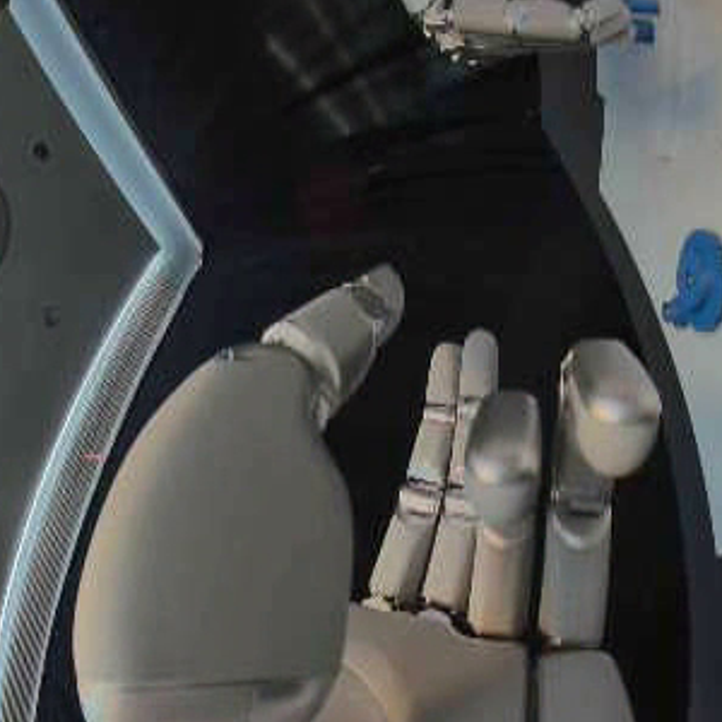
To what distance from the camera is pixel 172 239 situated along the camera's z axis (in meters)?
1.765

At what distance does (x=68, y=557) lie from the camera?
3.684 feet

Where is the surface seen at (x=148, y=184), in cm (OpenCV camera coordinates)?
(-120.6, -85.7, 157.8)

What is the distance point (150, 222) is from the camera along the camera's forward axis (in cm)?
162.2

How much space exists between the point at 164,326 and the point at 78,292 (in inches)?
21.54

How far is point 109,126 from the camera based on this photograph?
131.5 centimetres

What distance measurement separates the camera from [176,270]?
1804 millimetres

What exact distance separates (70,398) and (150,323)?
56.6 centimetres

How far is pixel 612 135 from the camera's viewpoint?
29.9cm

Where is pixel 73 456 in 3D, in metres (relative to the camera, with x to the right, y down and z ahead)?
(-1.471, 0.334, 1.246)

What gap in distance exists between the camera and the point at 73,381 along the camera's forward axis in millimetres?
1279

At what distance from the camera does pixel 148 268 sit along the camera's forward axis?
5.360 ft

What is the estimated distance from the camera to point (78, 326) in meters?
1.299

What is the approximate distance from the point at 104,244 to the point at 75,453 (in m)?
0.887

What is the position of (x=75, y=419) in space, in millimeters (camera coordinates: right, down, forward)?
(-1449, 187, 1270)
